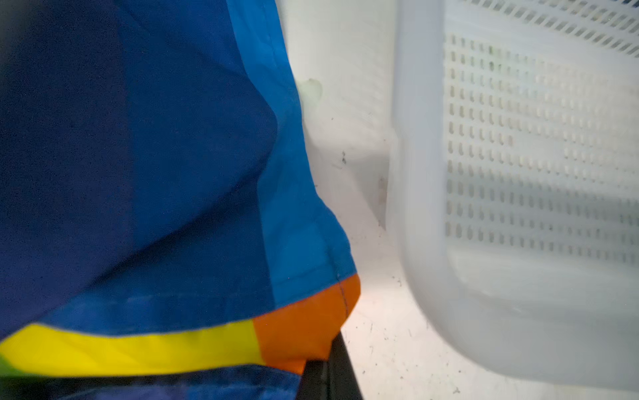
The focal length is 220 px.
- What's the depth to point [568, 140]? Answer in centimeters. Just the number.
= 19.9
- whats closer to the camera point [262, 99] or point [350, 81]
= point [262, 99]
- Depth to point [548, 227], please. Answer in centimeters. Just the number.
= 18.5
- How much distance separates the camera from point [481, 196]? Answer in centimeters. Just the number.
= 18.2
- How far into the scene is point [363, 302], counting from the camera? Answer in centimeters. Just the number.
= 16.3
